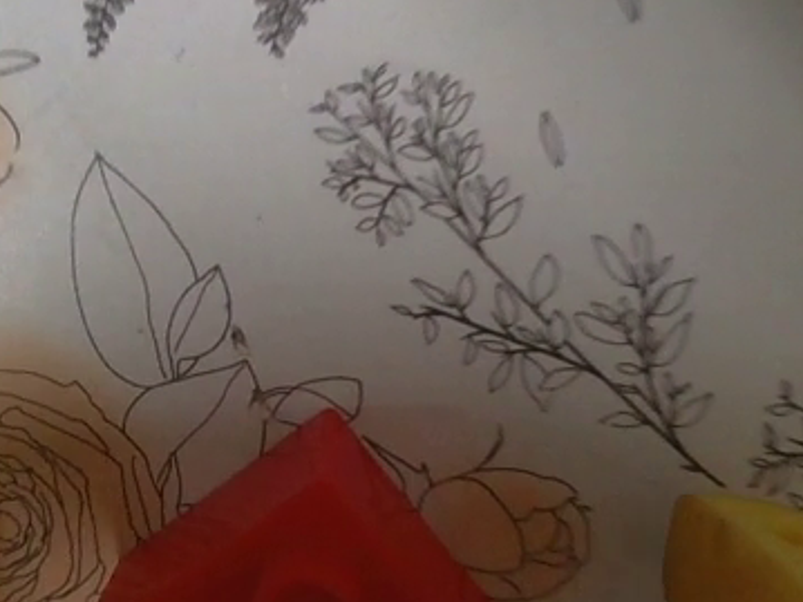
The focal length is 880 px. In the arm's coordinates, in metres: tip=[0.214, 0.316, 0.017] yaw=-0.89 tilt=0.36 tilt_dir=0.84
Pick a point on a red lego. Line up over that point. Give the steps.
Red lego: pixel (296, 600)
Where the gripper would land: (324, 540)
Gap right in the picture ≈ -0.002 m
Gap up in the picture ≈ 0.003 m
Picture right, in the arm's axes = (cos(yaw), sin(yaw)) = (cos(-0.89), sin(-0.89)) = (0.629, -0.777)
Picture up, in the arm's axes = (-sin(yaw), cos(yaw)) = (0.777, 0.629)
Move = gap right * picture right + gap up * picture up = -0.002 * (0.629, -0.777) + 0.003 * (0.777, 0.629) = (0.001, 0.003) m
Target = tip + move = (0.214, 0.316) + (0.001, 0.003) = (0.215, 0.319) m
Length of the move = sqrt(0.001^2 + 0.003^2) = 0.003 m
Already lined up (within 0.02 m)? 0.003 < 0.02, so yes
